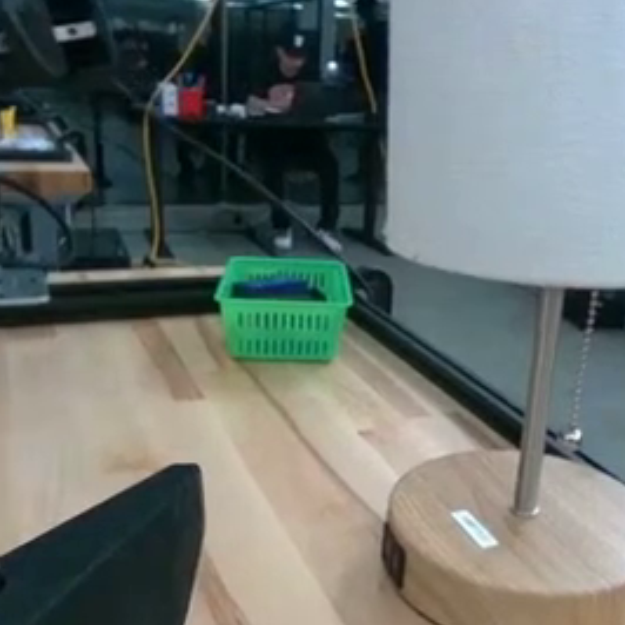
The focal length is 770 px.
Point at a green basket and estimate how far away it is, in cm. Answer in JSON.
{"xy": [278, 330], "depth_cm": 64.2}
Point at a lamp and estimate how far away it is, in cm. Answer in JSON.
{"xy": [586, 69], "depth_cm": 25.1}
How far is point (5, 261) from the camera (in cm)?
72.4
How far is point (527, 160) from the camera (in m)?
0.264
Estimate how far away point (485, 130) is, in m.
0.267
